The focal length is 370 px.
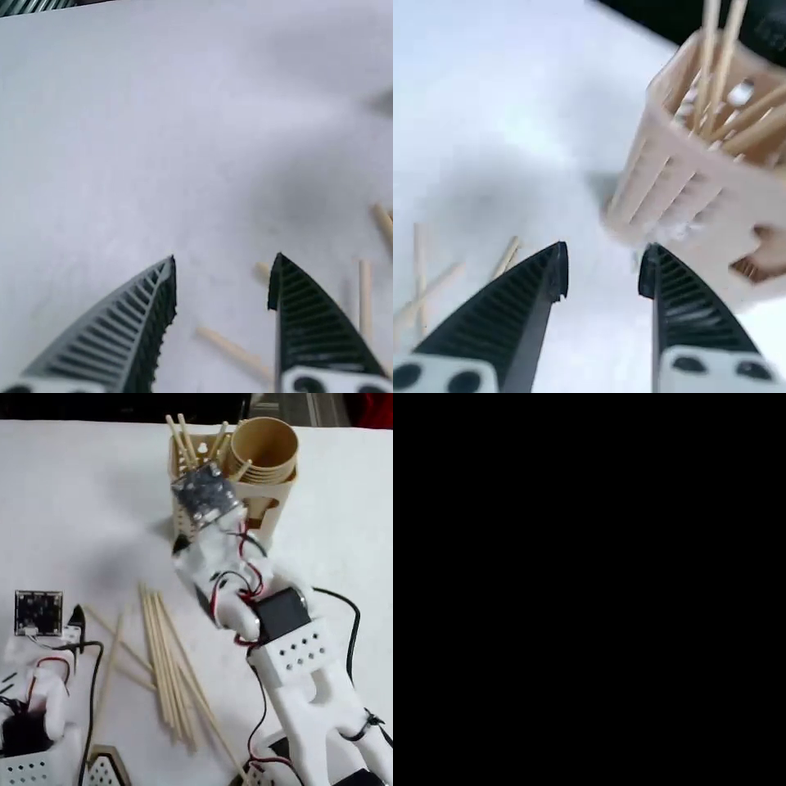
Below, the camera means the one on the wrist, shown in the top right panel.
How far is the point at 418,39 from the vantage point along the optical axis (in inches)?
15.80

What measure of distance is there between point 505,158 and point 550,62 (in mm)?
142

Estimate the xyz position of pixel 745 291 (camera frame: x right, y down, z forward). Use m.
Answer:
(0.106, 0.064, 0.259)

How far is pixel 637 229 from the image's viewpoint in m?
0.29

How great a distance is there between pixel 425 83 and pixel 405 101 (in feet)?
0.10

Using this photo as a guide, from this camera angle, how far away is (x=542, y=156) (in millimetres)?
351

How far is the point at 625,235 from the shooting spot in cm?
30.7

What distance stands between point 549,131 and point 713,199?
0.21m

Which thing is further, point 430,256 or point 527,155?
point 527,155

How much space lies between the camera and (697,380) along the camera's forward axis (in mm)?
71

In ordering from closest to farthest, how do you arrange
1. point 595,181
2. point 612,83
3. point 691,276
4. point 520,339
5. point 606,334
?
point 520,339 < point 691,276 < point 606,334 < point 595,181 < point 612,83

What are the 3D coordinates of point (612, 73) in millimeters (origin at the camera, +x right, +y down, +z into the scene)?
(26, -136, 410)

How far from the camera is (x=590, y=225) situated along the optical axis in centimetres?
31.6

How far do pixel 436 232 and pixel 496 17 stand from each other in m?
0.28

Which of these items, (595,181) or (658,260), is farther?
(595,181)

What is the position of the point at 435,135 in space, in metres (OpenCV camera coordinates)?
(-0.143, -0.057, 0.342)

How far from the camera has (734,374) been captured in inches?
2.86

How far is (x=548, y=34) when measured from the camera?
43.5 cm

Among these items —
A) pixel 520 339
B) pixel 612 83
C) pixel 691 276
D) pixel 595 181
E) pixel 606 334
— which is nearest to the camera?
pixel 520 339

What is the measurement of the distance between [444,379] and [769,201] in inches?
6.30

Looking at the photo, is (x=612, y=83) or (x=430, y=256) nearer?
(x=430, y=256)

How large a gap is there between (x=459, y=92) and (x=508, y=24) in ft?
0.39

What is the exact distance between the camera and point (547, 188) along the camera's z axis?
33.0 cm
